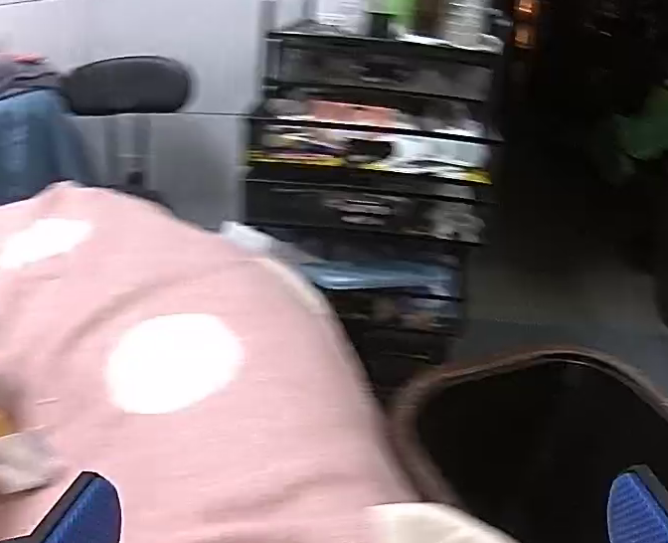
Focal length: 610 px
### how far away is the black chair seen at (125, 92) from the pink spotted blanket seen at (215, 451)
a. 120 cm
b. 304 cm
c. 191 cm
a. 120 cm

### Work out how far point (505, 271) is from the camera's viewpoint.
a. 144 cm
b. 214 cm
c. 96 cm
b. 214 cm

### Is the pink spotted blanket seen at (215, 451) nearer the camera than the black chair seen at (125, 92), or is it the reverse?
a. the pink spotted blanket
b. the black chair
a. the pink spotted blanket

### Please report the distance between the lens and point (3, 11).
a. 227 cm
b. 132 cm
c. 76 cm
b. 132 cm

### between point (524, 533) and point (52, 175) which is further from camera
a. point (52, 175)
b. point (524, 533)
a. point (52, 175)

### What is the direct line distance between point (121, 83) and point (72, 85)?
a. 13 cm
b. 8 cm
a. 13 cm

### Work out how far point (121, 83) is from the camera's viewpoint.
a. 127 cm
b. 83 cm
a. 127 cm

